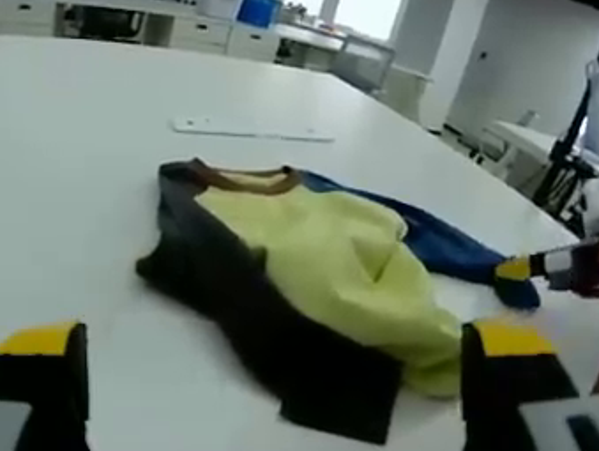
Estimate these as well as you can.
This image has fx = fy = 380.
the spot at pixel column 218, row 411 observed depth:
202 mm.
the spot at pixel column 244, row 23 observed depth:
2373 mm.
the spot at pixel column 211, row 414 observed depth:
199 mm.
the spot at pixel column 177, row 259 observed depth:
255 mm.
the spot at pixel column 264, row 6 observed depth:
2423 mm.
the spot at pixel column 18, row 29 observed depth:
1478 mm.
